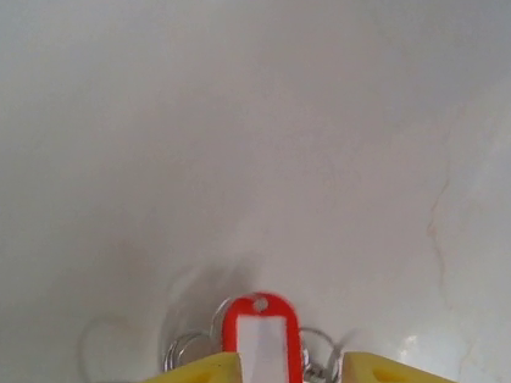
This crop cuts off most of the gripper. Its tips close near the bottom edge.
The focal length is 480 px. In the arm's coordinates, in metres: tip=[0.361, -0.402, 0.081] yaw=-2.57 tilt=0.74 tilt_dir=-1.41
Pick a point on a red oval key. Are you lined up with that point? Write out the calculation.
Red oval key: at (259, 306)
Going straight down, the gripper lands at: (247, 359)
Offset right in the image ≈ 0.004 m
Offset up in the image ≈ 0.013 m
Image right, in the arm's axes = (cos(yaw), sin(yaw)) = (cos(-2.57), sin(-2.57)) = (-0.841, -0.541)
Image up, in the arm's axes = (-sin(yaw), cos(yaw)) = (0.541, -0.841)
Move = offset right * image right + offset up * image up = 0.004 * (-0.841, -0.541) + 0.013 * (0.541, -0.841) = (0.004, -0.013) m
Target = tip + move = (0.361, -0.402) + (0.004, -0.013) = (0.365, -0.415) m
Length of the move = sqrt(0.004^2 + (-0.013)^2) = 0.014 m
Lined up (within 0.02 m)? 0.014 < 0.02, so yes
